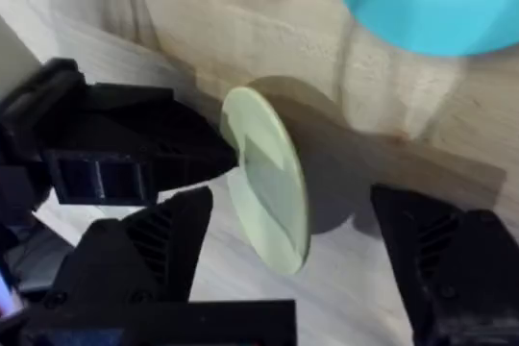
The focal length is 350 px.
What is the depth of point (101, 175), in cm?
19.0
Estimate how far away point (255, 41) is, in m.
0.204
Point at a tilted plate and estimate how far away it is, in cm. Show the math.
Pixel: (265, 183)
Endpoints: (242, 87), (289, 273)
Size in the image = √((289 - 242)² + (273 - 87)²) = 192 px
Real size ≈ 10.8 cm
Distance = focal length × real size / size in the image = 350 × 10.8 / 192 = 19.7 cm
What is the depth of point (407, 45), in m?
0.154
